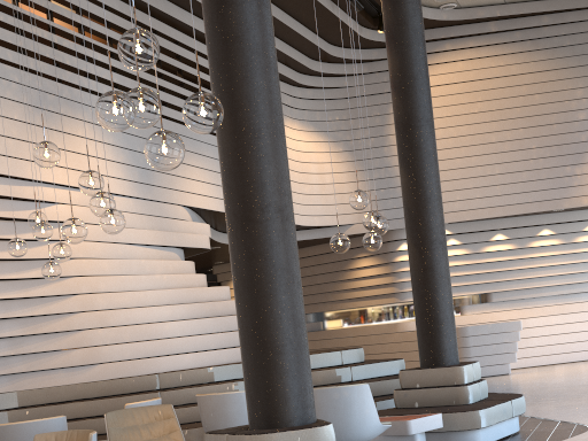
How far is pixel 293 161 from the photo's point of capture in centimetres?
1699

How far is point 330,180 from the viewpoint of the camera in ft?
57.9

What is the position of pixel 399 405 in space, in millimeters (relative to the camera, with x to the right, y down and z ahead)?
(997, 1751, 9460)

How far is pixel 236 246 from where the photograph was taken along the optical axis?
5.48 meters

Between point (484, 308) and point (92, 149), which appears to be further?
point (484, 308)

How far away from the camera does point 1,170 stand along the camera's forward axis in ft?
30.2

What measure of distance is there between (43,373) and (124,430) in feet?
9.19

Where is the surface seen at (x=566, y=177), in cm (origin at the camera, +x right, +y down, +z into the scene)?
(460, -70, 1734)

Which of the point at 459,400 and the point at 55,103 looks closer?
the point at 459,400

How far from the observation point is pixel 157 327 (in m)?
10.7

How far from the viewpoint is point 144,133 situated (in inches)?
472

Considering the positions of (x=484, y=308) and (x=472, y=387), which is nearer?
(x=472, y=387)

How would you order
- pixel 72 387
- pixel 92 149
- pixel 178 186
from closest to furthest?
pixel 72 387, pixel 92 149, pixel 178 186

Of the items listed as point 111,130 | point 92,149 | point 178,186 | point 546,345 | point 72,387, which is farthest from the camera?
point 546,345

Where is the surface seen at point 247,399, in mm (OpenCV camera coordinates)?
(-254, 971, 5447)

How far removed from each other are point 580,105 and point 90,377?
10603 millimetres

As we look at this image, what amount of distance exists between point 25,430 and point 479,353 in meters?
11.2

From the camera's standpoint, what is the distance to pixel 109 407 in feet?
32.8

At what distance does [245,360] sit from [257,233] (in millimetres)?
685

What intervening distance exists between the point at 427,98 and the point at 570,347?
402 inches

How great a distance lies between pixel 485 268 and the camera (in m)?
18.2

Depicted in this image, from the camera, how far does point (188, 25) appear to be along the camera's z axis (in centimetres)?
1347

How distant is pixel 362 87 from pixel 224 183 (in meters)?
12.6
